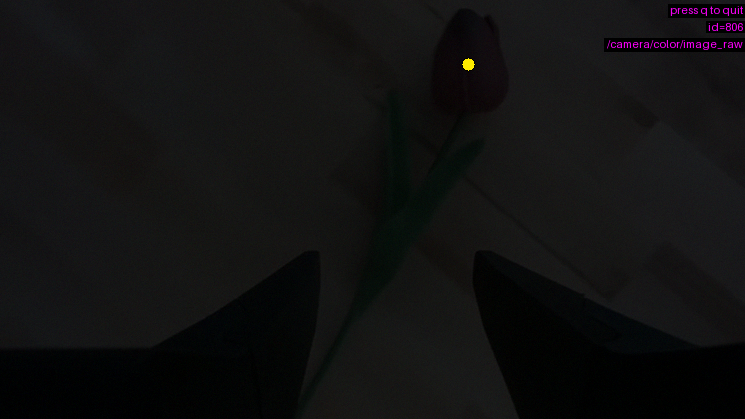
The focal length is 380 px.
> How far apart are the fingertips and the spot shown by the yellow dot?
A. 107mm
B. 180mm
A
